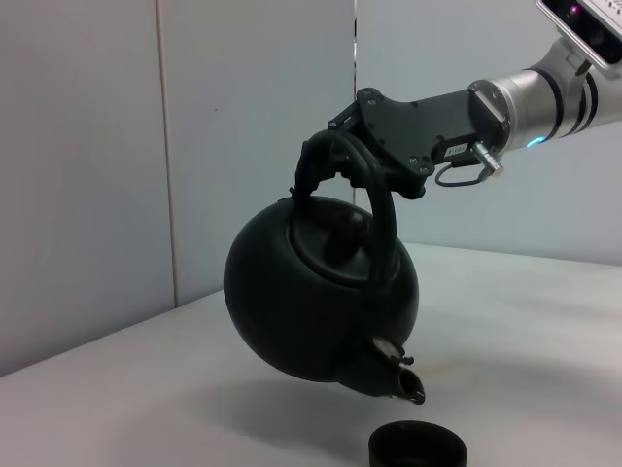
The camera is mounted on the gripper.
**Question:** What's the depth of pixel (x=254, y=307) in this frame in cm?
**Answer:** 32.5 cm

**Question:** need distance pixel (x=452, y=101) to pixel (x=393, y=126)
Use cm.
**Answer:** 5.5 cm

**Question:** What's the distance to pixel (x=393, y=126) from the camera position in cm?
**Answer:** 35.5 cm

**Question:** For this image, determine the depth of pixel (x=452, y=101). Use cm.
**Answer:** 38.3 cm

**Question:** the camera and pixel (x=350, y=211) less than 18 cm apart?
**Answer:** No

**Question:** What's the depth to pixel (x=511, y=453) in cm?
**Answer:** 35.8 cm

